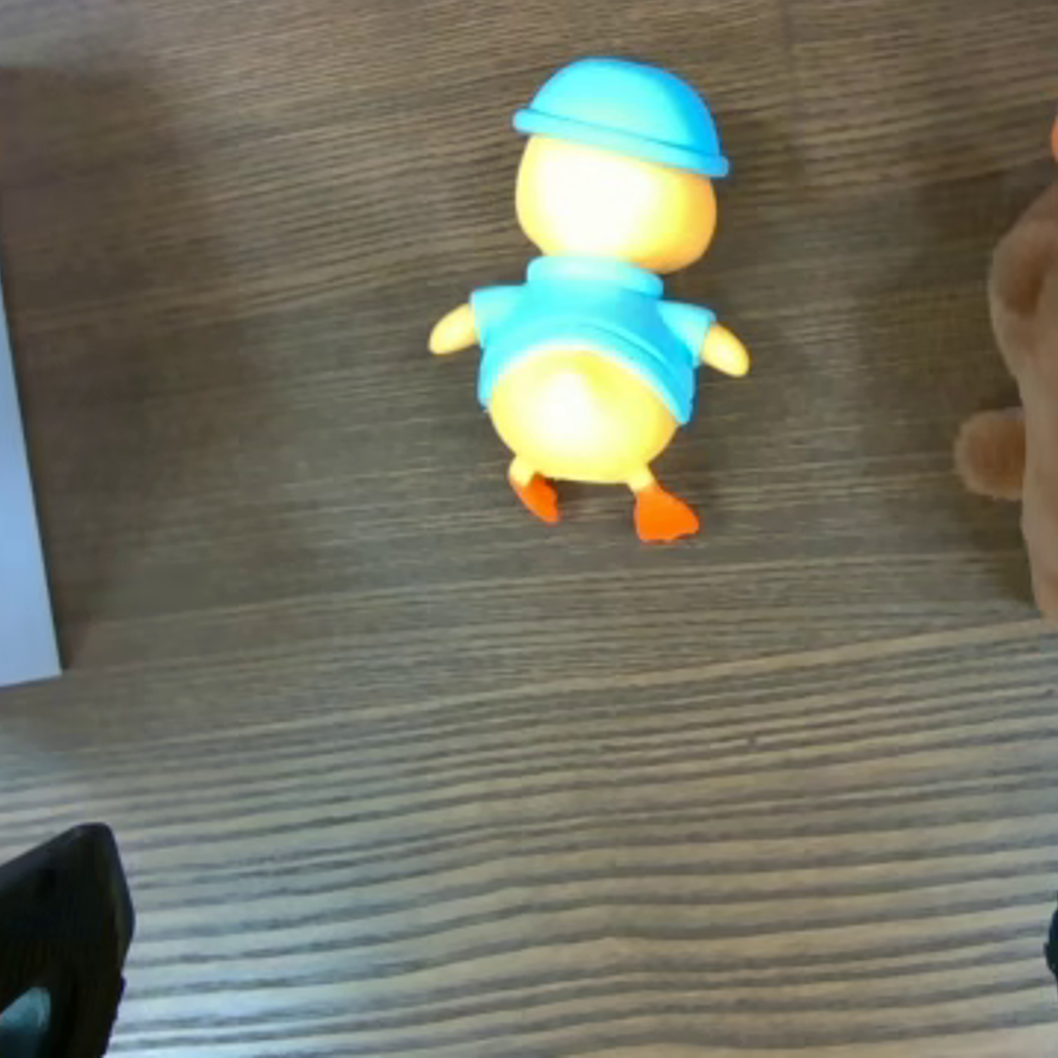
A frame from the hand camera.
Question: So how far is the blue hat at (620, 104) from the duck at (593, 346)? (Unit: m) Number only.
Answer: 0.058

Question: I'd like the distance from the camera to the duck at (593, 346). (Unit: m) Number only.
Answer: 0.218

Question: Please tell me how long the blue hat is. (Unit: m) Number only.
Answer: 0.043

